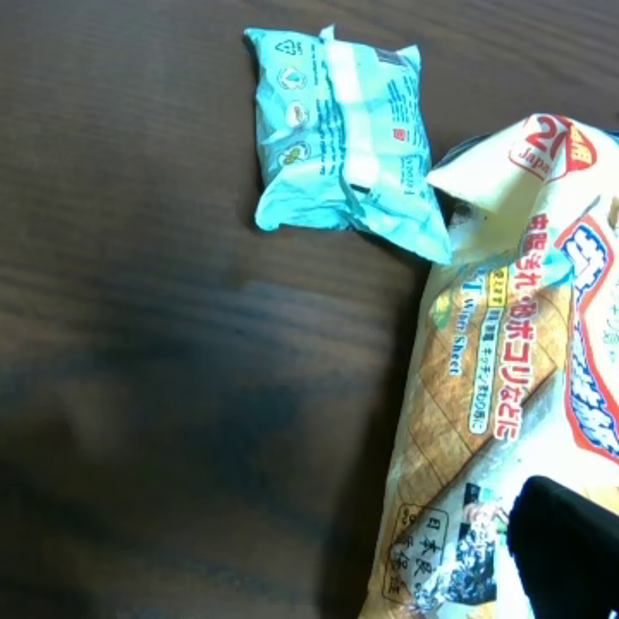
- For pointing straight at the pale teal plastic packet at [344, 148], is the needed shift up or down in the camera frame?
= up
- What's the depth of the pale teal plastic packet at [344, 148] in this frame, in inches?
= 8.6
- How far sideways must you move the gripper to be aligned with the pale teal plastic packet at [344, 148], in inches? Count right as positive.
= +1.6
